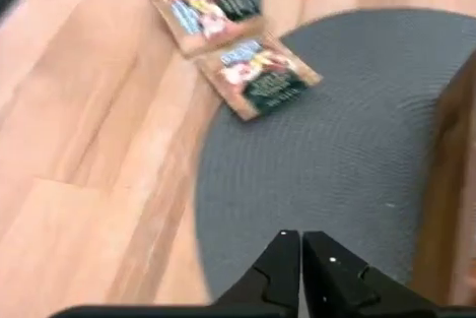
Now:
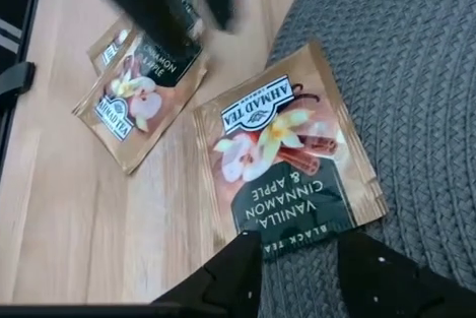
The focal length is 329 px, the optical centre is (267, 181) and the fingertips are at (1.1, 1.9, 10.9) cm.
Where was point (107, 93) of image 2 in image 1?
[184, 1]
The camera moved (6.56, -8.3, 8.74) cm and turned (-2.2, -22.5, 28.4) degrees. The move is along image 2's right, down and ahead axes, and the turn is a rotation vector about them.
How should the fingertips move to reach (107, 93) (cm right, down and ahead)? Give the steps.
Match in image 1: (184, 1)
Lens distortion: small
With the camera's turn undone = (184, 1) rotated by (2.2, 22.5, -28.4) degrees = (235, 26)
Shift in x = 235 − 107 = 128 px
Pixels from centre = 235 − 267 = -32 px
Depth = (focal length × move right − pixels from centre × move ahead) ÷ shift = (329 × 6.56 − (-32) × 8.74) ÷ 128 = (2158.24 − (-279.68)) ÷ 128 = 2437.92 ÷ 128 = 19.0 cm
Right of the camera = (x − centre x) × depth ÷ focal length = (107 − 267) × 19.0 ÷ 329 = -9.2 cm
Down from the camera = (y − centre y) × depth ÷ focal length = (93 − 181) × 19.0 ÷ 329 = -5.1 cm
From the fingertips = (right, down, depth) − fingertips = (-9.2, -5.1, 19.0) − (1.1, 1.9, 10.9) = (-10.3, -7.0, 8.1) cm
Between the fingers? no
